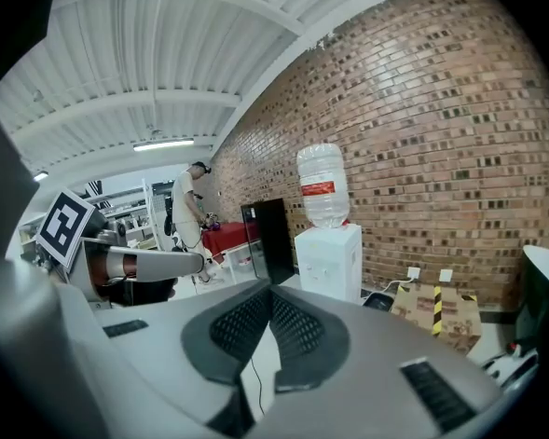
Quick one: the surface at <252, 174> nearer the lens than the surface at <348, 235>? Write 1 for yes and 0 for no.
0
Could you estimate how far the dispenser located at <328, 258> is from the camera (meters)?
0.63
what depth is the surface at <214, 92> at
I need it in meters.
1.52
